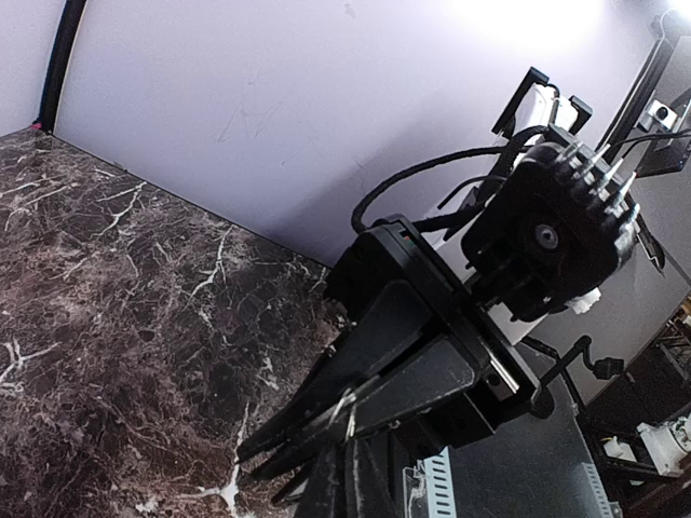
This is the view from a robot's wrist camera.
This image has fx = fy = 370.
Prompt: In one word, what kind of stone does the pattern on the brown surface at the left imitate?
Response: Marble

Prompt: What's the distance to the point at (x=118, y=97) from the camera position? Give it in cm.
Response: 56.9cm

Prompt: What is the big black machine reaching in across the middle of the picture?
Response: A robot arm with a gripper

Prompt: From the camera's point of view, how much farther is the point at (x=394, y=312) than the point at (x=321, y=466)? Give it in cm.
Response: 4.7cm

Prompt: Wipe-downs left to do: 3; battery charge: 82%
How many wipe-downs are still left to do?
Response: There are 3 wipe-downs left to do.

Prompt: I wonder if the point at (x=296, y=99) is further away from the camera than the point at pixel (x=373, y=391).
Response: Yep

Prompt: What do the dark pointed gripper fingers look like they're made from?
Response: Black plastic

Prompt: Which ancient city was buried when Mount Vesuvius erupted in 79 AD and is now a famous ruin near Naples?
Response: Pompeii

Prompt: For this image, determine the depth of the point at (x=148, y=376). Give it in cm.
Response: 30.5cm

